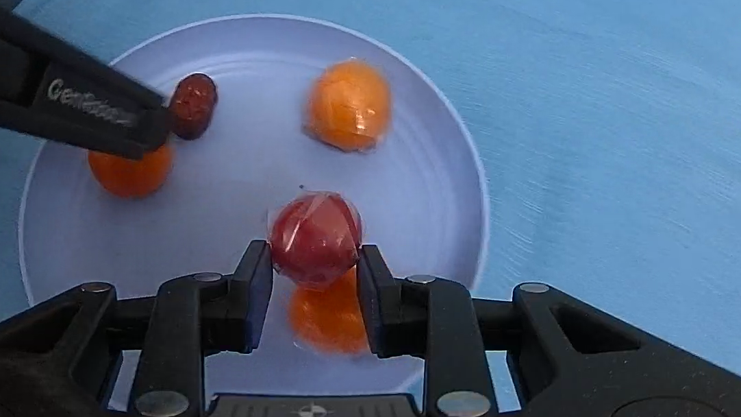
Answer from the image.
Suppose a straight sweep across the picture passes the plastic-wrapped orange seen at (350, 94) and then the tangerine seen at (126, 178). Does it end on the left or right side? Format: JSON
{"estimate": "left"}
Cutting the photo along a vertical line between the plastic-wrapped orange seen at (350, 94) and the tangerine seen at (126, 178), which half, left or right, would the plastic-wrapped orange seen at (350, 94) end up in? Format: JSON
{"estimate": "right"}
If you pan a magnifier upward starting at the photo's bottom edge, which of the tangerine seen at (126, 178) or the plastic-wrapped orange seen at (350, 94) does it pass over first? Format: JSON
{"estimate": "the tangerine"}
If you slide a sheet of paper up over the printed photo from its bottom edge, which of the plastic-wrapped orange seen at (350, 94) or the tangerine seen at (126, 178) gets hidden first? Format: JSON
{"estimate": "the tangerine"}
